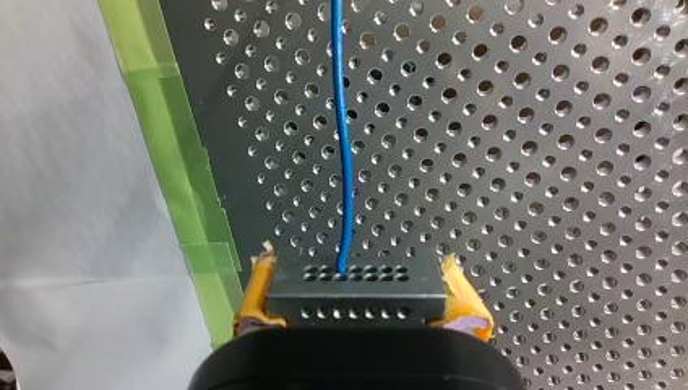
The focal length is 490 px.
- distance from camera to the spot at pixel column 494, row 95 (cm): 28.1
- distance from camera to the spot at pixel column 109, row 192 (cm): 36.4
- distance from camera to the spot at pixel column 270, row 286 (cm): 11.5
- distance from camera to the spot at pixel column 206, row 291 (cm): 38.2
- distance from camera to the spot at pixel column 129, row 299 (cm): 40.7
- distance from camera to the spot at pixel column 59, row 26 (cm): 31.3
